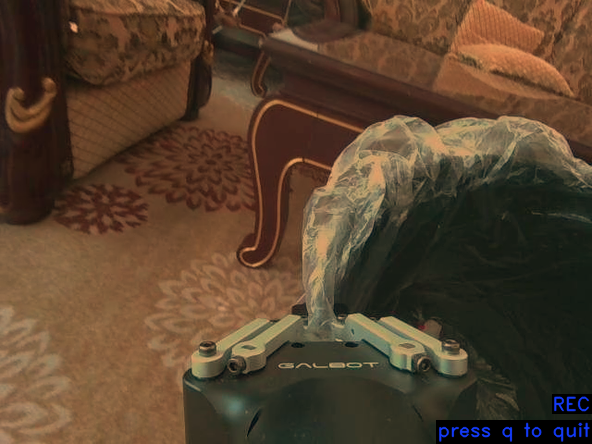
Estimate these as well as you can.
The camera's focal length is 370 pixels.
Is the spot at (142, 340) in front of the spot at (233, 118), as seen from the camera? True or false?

True.

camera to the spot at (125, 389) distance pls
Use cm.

Around 58.4 centimetres.

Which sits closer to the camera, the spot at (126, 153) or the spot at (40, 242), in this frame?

The spot at (40, 242).

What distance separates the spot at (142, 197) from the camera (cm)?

Around 99.3 centimetres.

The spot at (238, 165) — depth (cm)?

Around 128.5 centimetres.

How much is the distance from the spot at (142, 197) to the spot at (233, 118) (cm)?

Around 76.1 centimetres.

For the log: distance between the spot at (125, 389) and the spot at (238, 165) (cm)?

Around 85.2 centimetres.

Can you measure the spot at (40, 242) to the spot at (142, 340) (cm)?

Around 34.1 centimetres.

